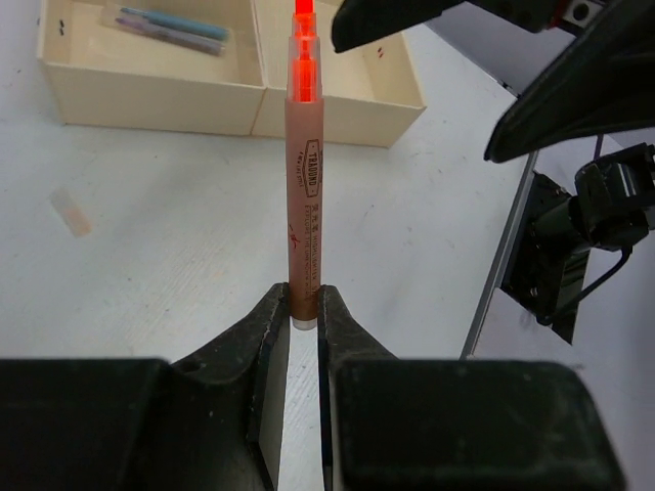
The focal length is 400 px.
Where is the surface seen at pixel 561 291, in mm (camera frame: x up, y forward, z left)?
(-50, 481, -292)

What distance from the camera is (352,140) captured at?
1.457 ft

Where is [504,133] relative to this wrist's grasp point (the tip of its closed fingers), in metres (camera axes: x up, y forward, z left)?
(0.049, -0.039, -0.056)

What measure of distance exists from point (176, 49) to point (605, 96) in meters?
0.41

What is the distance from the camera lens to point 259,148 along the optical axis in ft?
1.33

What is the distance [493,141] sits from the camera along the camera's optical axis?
113mm

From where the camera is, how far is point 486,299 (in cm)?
44.0

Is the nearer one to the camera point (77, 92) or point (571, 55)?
point (571, 55)

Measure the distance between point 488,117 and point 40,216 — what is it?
0.55m

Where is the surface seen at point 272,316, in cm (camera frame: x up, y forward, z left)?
(-1.8, 10.8, 1.3)

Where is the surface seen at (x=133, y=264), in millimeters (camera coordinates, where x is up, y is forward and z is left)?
(-12, 322, 150)

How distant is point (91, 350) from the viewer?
290 millimetres

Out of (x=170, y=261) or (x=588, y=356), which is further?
(x=588, y=356)

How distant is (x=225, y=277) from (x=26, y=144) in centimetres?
19.5

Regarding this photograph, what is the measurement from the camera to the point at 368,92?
48.9 cm

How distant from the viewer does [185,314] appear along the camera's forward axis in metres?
0.32

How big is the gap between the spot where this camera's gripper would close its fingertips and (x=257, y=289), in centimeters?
20.9

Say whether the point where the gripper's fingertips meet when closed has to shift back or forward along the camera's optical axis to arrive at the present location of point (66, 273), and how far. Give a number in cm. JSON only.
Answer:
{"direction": "forward", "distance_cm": 15.2}

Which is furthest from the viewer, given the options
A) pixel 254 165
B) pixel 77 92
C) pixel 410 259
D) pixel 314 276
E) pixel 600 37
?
pixel 410 259

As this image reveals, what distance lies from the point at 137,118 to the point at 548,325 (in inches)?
18.89

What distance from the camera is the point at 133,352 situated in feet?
0.98

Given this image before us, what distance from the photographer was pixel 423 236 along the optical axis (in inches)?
17.34

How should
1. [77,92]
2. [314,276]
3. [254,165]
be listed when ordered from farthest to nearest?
[254,165] > [77,92] > [314,276]

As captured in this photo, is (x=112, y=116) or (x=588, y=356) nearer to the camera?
(x=112, y=116)

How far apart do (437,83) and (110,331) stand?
500 millimetres

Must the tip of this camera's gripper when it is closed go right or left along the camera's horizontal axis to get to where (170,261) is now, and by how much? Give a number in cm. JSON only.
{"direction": "left", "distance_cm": 11.9}

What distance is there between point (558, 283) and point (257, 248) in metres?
0.36
